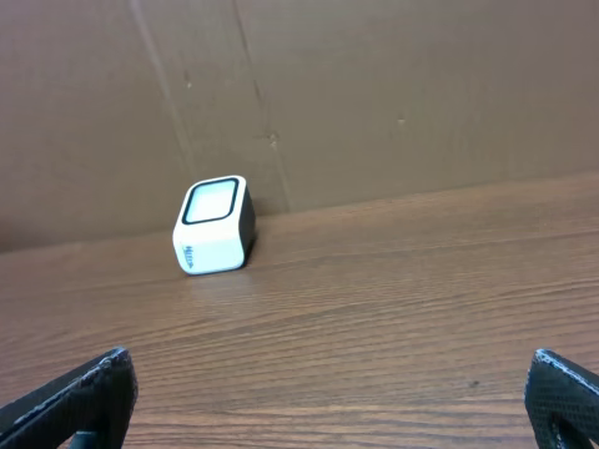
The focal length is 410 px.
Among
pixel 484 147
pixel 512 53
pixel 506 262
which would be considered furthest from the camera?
pixel 484 147

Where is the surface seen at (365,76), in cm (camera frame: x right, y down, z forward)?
(9.1, -20.3, 55.0)

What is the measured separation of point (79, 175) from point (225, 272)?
1.181 feet

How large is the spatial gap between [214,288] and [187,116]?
27.9 centimetres

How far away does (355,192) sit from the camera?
62.9 cm

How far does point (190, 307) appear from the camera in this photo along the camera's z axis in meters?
0.48

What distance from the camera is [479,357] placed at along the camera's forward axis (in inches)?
12.13

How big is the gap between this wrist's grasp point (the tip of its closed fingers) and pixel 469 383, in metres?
0.24

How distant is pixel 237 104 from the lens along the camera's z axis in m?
0.60

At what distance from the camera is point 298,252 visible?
53.3 cm

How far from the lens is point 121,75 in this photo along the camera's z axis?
24.24 inches

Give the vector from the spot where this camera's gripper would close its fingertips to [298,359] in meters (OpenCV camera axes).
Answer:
(-0.007, 0.085, 0.263)

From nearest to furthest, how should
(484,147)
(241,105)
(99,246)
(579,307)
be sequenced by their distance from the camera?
(579,307)
(484,147)
(241,105)
(99,246)

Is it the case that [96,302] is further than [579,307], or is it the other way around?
[96,302]

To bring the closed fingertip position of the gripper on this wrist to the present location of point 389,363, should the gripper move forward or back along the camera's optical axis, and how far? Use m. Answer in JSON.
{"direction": "forward", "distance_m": 0.232}

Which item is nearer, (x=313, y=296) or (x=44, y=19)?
(x=313, y=296)

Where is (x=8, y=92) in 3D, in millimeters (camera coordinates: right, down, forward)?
(-457, -207, 665)

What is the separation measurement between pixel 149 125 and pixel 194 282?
0.902 feet

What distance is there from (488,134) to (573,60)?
13.4 centimetres

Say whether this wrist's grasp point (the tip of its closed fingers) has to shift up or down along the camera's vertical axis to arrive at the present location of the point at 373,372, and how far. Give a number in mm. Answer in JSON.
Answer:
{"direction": "down", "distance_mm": 85}

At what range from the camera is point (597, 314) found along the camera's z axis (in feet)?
1.03

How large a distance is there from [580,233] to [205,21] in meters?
0.54

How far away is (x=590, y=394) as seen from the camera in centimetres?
6.9

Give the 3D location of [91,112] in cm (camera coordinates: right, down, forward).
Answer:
(-32.3, -17.5, 65.3)

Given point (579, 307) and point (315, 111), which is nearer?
point (579, 307)

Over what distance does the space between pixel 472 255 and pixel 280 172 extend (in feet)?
1.05

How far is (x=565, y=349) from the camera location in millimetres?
293
